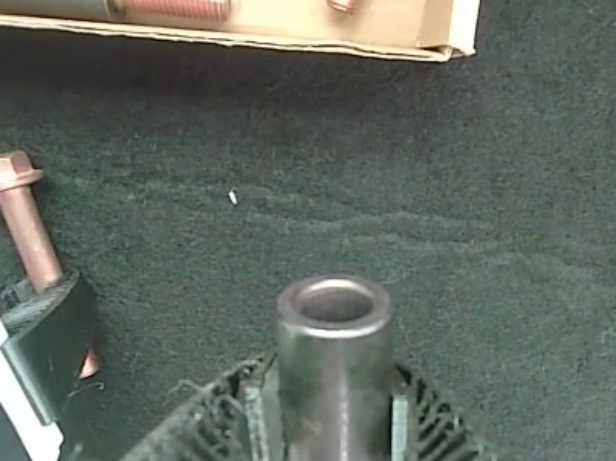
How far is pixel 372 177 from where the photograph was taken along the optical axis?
8.74 inches

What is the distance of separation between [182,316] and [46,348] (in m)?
0.05

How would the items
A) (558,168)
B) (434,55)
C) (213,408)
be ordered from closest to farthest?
(213,408)
(434,55)
(558,168)

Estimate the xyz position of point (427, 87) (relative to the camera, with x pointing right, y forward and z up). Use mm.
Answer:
(37, 216, 44)

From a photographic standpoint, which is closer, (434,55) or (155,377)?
(434,55)

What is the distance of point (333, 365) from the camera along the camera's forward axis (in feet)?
0.36

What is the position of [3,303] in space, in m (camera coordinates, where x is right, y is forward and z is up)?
(-0.093, 0.217, -0.022)

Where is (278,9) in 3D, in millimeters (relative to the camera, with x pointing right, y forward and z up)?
(-8, 199, 62)

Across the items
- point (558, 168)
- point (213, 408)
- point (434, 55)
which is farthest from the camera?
point (558, 168)

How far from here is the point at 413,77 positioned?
0.21 meters

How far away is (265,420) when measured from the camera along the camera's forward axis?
11.8 centimetres

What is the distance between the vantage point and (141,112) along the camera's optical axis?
220 millimetres

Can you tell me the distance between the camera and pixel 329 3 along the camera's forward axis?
0.19 metres

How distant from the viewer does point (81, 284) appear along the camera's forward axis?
22.5cm

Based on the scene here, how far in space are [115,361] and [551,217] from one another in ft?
0.51

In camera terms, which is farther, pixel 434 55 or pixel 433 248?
pixel 433 248

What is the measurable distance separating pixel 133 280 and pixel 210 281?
0.03 meters

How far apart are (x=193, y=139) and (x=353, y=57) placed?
0.183ft

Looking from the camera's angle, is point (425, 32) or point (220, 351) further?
point (220, 351)

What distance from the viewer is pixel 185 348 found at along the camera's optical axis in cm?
24.0

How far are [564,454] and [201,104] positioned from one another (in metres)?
0.17

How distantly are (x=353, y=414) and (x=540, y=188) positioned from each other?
0.424 feet

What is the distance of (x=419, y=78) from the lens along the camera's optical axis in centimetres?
21.5
